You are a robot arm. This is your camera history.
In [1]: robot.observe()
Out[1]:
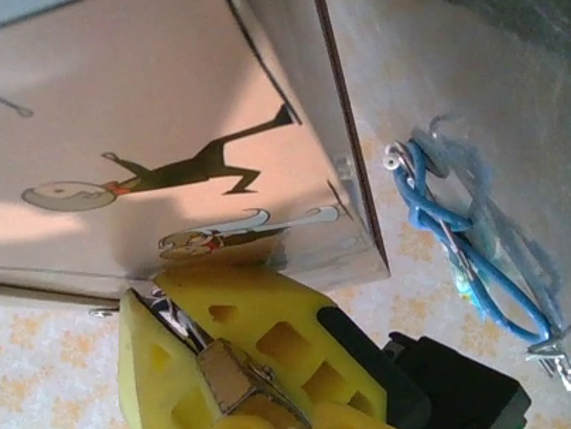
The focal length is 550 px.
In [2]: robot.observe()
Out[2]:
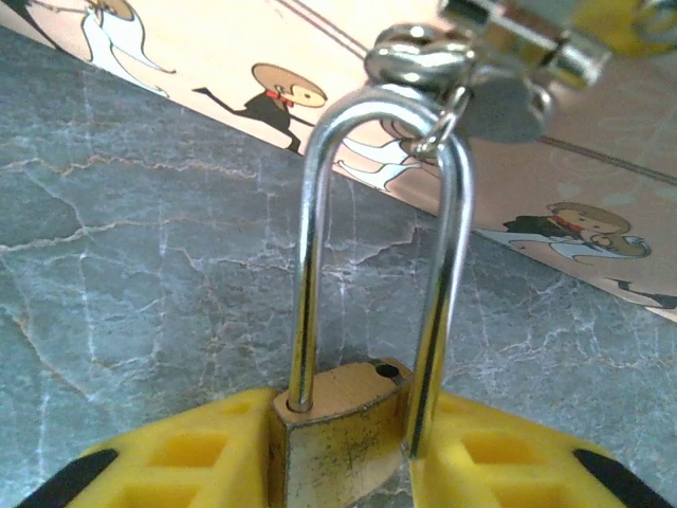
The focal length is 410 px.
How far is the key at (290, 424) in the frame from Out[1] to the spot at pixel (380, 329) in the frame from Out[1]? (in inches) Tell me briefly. About 25.5 inches.
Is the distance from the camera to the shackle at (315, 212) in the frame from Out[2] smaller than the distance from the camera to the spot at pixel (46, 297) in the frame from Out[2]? Yes
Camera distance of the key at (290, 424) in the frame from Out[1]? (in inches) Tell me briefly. It's about 3.3 inches away.
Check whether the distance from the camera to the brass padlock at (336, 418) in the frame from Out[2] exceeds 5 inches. No
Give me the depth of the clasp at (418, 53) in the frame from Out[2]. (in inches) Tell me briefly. 1.8 inches from the camera.
